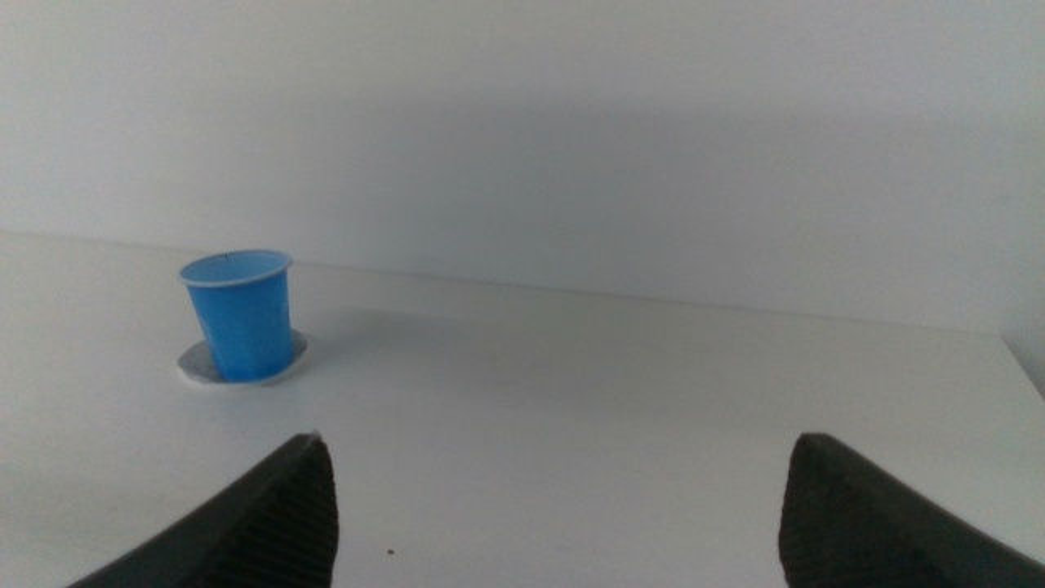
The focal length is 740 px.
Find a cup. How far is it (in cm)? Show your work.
Position in the image: (234, 280)
Edge pixels: (235, 252), (235, 381)
Apparent size = 381 - 252 = 129 px
Physical size ≈ 9.1 cm
Depth = focal length · physical size / apparent size = 740 · 9.1 / 129 = 52.2 cm
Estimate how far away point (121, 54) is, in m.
0.693
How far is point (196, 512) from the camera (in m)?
0.091
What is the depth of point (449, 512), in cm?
39.7
